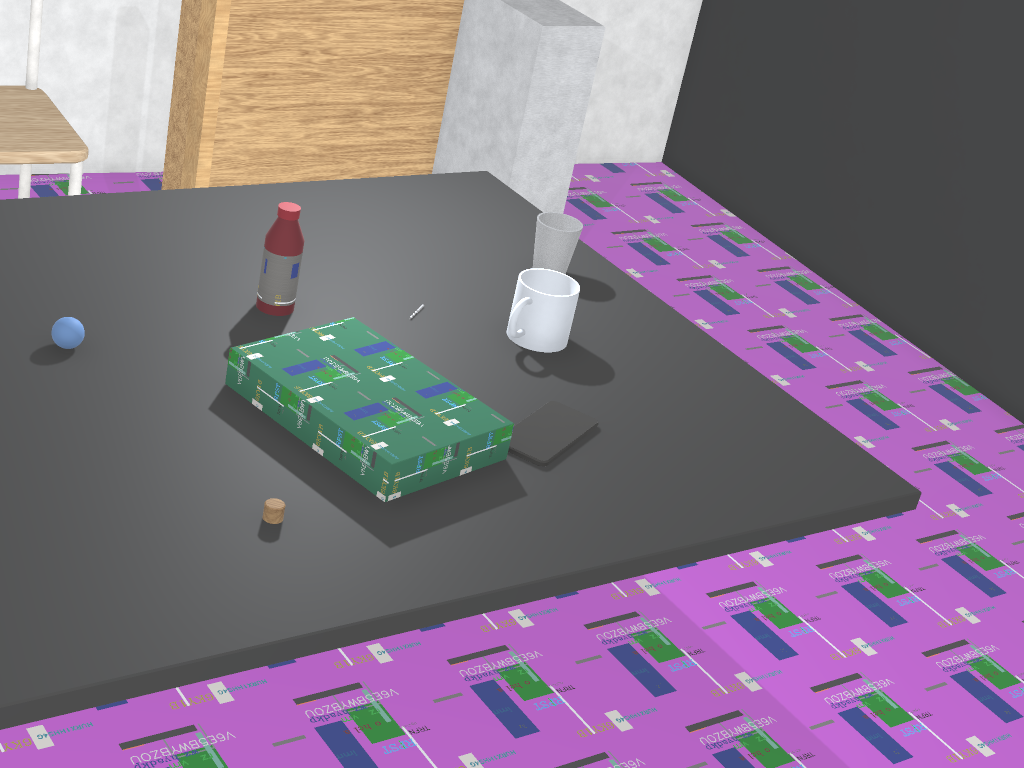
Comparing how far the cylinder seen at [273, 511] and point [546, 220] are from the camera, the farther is point [546, 220].
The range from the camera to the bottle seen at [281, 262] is 2.26 metres.
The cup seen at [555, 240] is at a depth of 2.53 metres.
